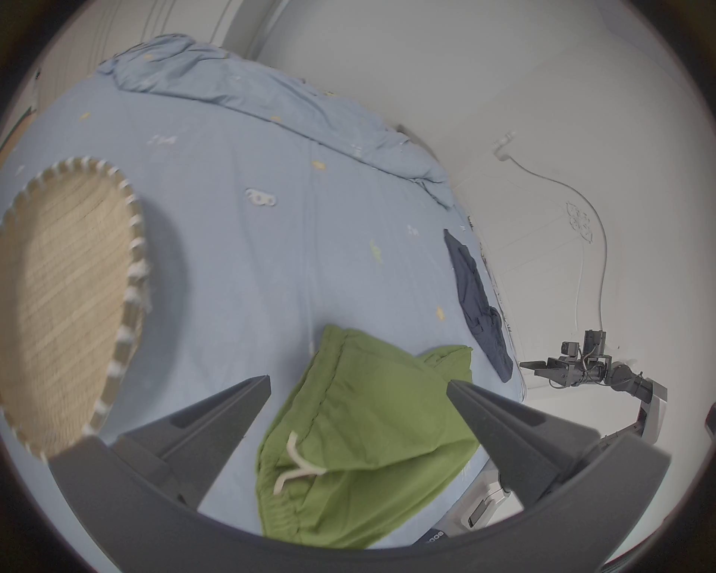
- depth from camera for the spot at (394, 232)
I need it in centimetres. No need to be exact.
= 46
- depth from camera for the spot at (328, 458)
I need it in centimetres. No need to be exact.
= 15
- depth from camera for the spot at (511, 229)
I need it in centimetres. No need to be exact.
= 85
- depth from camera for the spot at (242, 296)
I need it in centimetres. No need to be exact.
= 20
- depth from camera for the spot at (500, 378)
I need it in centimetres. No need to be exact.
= 56
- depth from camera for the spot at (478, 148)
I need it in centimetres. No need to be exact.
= 105
